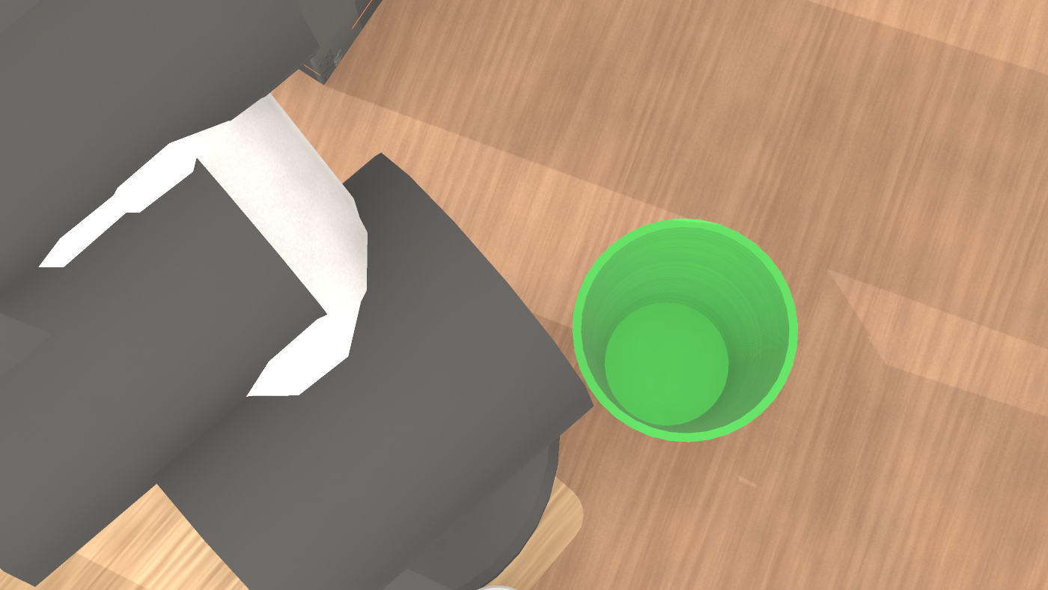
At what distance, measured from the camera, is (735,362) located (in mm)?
792

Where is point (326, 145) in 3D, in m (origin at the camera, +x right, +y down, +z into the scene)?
(-0.079, -0.060, 0.823)

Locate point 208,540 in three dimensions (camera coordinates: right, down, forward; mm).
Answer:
(-90, 70, 588)

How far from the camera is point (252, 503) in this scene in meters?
0.590

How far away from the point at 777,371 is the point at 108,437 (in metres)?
0.250

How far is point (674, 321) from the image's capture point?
2.648ft

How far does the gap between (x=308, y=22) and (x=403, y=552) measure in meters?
0.221

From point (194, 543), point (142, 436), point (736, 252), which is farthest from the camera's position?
point (194, 543)

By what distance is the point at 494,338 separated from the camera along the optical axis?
60.1cm

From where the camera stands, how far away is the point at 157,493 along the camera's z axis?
2.626ft

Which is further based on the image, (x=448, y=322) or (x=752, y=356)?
(x=752, y=356)

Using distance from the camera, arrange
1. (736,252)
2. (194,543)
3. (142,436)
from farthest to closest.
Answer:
1. (194,543)
2. (736,252)
3. (142,436)

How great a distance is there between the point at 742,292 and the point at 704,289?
30 mm

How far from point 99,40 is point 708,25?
359 mm

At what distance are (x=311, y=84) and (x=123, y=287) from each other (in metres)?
0.285

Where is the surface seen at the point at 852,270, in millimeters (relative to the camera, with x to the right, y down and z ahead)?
(130, -10, 814)

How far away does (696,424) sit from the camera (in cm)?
76.3

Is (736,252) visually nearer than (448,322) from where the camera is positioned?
No

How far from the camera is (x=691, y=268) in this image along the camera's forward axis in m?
0.761

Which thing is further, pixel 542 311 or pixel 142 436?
pixel 542 311

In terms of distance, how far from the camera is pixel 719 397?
31.55 inches

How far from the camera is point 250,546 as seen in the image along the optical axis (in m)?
0.592

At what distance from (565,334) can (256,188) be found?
0.850 ft
